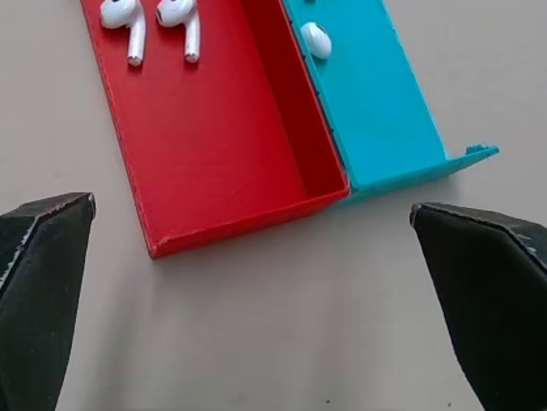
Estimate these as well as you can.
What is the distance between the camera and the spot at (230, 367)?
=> 0.191 meters.
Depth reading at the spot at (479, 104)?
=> It's about 0.271 meters away.
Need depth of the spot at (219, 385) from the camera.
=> 0.188 meters from the camera.
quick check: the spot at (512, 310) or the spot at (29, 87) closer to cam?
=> It looks like the spot at (512, 310) is nearer.
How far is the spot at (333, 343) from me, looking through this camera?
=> Maybe 0.205 meters.
